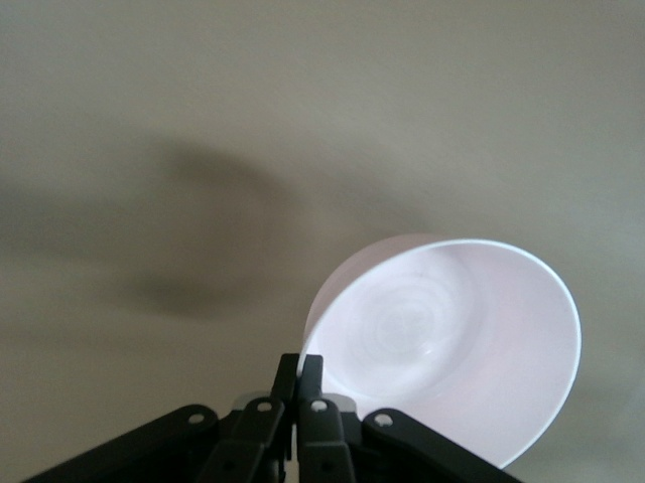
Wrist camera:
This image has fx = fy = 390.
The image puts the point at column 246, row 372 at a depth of 31.4 cm.
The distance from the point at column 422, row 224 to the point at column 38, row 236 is 26.8 cm.
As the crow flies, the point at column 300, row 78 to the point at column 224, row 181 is 8.3 cm.
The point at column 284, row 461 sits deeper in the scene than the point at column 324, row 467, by 3.9 cm.
